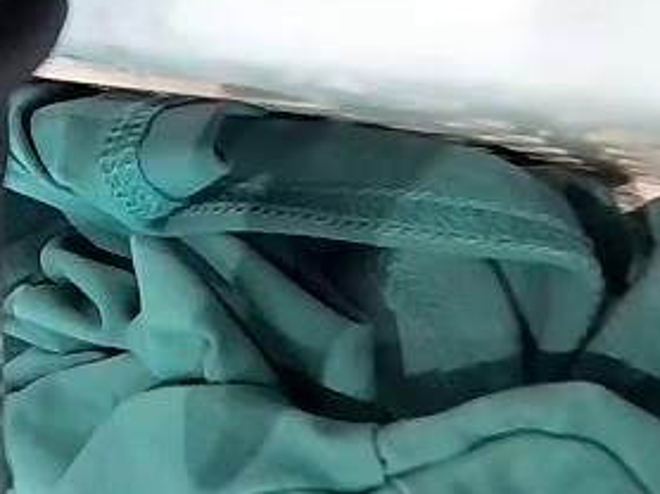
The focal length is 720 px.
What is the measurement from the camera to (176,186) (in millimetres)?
130

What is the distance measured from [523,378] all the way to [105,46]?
0.10 m

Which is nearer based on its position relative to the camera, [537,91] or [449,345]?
[537,91]

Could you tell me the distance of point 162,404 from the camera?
13.2 centimetres

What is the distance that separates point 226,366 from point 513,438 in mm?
47

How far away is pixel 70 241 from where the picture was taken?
148 mm

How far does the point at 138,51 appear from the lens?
7.0cm

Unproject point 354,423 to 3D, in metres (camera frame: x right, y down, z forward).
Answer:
(0.003, 0.031, 0.135)

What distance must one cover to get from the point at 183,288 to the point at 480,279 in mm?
52

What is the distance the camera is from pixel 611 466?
0.12m

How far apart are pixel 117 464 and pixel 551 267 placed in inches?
3.35

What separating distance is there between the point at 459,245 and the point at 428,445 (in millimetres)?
33

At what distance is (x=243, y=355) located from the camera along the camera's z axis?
13.4 centimetres

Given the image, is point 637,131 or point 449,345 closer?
point 637,131

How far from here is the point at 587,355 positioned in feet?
0.43

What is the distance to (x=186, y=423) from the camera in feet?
0.43

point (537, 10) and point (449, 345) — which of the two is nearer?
point (537, 10)

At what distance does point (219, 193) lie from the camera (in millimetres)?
137

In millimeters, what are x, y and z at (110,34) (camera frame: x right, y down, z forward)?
(-22, -22, 69)

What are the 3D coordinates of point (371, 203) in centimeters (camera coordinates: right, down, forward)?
(0.7, -0.8, 13.3)

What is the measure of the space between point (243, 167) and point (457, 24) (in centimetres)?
8.4
